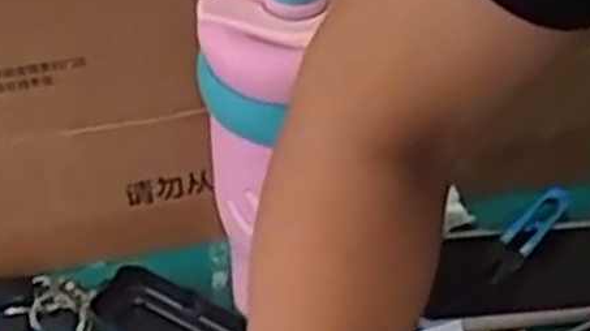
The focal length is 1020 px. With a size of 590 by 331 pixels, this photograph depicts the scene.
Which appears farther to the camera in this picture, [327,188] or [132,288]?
[132,288]

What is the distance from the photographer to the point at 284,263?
398 millimetres

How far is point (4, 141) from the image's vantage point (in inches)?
26.57

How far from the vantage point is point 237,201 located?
0.581 m

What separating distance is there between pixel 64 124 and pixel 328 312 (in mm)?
339

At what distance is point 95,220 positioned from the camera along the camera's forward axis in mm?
722

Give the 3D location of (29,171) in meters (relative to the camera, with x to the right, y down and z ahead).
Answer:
(-0.182, 0.004, 0.692)

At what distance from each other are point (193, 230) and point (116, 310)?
84 millimetres

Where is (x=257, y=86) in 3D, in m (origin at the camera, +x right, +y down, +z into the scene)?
(-0.019, -0.040, 0.515)

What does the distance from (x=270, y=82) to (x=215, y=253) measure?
0.257 meters

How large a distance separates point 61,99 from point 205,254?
158 mm

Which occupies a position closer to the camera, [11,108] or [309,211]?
[309,211]

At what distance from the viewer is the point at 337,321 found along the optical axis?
403 millimetres

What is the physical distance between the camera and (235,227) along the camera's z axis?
60.2 centimetres

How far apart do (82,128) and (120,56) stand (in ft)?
0.184

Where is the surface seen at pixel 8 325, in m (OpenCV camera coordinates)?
(-0.194, 0.108, 0.683)

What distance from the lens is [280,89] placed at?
51.2 cm

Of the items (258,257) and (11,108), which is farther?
(11,108)

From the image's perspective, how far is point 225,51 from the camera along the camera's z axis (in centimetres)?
51.7

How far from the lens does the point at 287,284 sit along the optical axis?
39.9 centimetres

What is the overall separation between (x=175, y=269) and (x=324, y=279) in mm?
367
